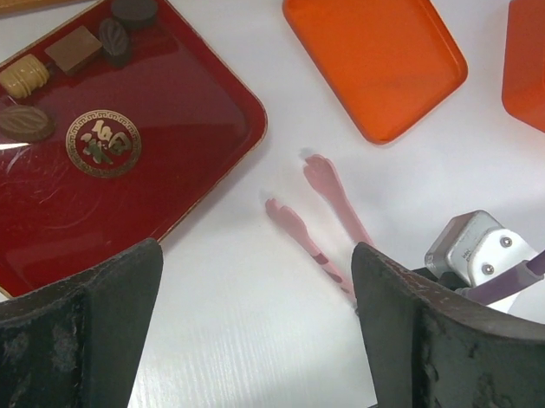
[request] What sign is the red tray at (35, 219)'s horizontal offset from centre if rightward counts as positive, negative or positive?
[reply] negative
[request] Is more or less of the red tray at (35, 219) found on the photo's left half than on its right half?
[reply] more
